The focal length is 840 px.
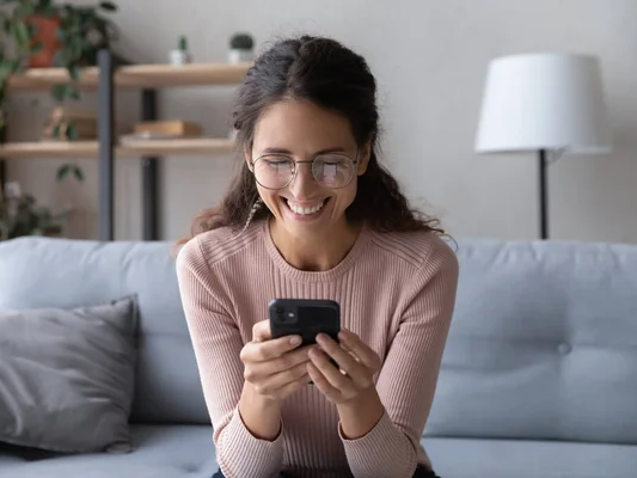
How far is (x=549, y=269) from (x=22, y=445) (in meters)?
1.05

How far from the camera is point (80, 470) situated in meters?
1.45

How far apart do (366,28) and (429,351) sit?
5.99ft

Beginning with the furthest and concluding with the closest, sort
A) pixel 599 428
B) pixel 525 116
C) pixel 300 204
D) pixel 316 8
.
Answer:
pixel 316 8 > pixel 525 116 > pixel 599 428 > pixel 300 204

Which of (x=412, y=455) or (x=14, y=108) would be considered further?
(x=14, y=108)

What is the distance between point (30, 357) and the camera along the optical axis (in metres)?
1.58

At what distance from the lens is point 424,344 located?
1165 millimetres

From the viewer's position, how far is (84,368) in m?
1.61

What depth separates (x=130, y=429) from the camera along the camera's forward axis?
1708 millimetres

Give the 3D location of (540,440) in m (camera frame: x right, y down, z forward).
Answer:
(0.43, 0.39, 1.64)

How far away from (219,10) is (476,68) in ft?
2.89

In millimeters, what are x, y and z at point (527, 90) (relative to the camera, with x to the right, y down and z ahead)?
(577, -410, 2332)

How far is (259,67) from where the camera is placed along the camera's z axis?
1.15 meters

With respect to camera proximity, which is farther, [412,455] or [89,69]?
[89,69]

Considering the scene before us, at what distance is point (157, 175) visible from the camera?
2926 millimetres

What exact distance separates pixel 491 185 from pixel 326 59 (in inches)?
69.1

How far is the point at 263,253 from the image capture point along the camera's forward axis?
123 centimetres

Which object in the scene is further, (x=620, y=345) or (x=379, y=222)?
(x=620, y=345)

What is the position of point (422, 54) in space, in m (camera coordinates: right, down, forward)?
(0.34, -0.60, 2.77)

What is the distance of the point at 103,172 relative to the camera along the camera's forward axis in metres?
2.60

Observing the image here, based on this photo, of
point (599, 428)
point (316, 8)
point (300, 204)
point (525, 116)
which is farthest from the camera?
point (316, 8)

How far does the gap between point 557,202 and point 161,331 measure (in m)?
1.51

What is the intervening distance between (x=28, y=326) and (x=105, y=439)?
266mm
